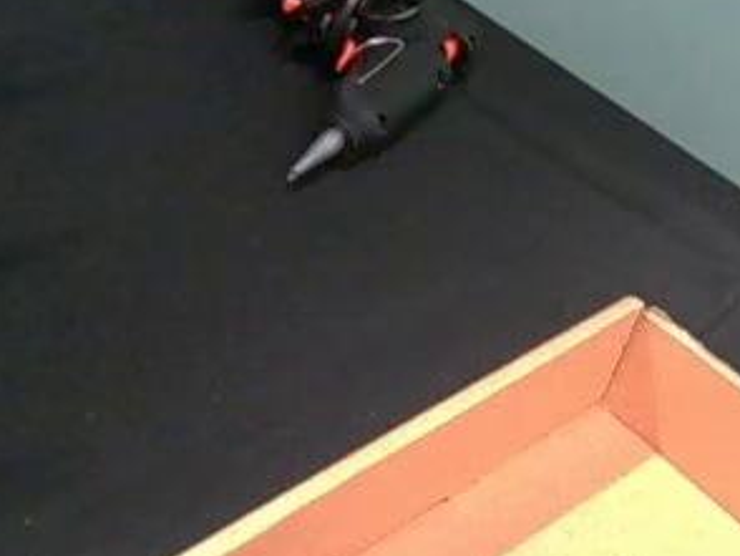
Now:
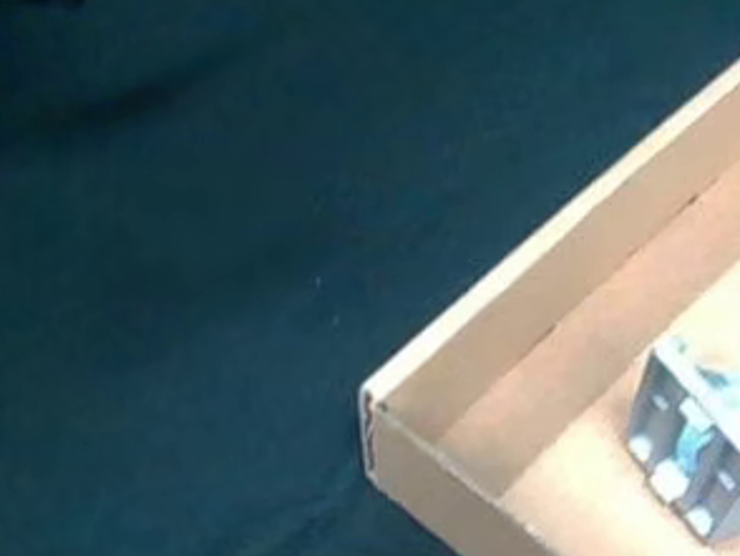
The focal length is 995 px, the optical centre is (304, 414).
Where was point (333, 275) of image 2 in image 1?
[45, 517]
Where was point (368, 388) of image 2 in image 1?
out of view
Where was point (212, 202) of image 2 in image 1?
out of view
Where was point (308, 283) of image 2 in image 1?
[16, 521]
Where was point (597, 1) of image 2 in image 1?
[408, 270]
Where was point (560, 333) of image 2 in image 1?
out of view
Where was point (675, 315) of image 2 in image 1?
out of view
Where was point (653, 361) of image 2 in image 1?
out of view
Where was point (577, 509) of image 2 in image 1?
out of view
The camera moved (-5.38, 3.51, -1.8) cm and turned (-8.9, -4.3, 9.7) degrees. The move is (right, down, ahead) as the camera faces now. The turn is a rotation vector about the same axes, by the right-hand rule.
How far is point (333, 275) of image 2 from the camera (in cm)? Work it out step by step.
Match in image 1: (45, 517)
Lens distortion: small
Corrected for the turn = (45, 517) rotated by (8.9, 4.3, -9.7) degrees = (132, 397)
Disparity in x = 132 - 333 = -201 px
Pixels from centre = 132 - 304 = -172 px
Depth = (focal length * move right - pixels from centre * move ahead) / disparity = (995 * (-5.38) - (-172) * (-1.8)) / (-201) = (-5353.1 - 309.6) / (-201) = -5662.7 / (-201) = 28.2 cm
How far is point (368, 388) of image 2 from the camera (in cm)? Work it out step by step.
Match in image 1: out of view, so can't triangulate
Estimated depth ≈ 21.5 cm
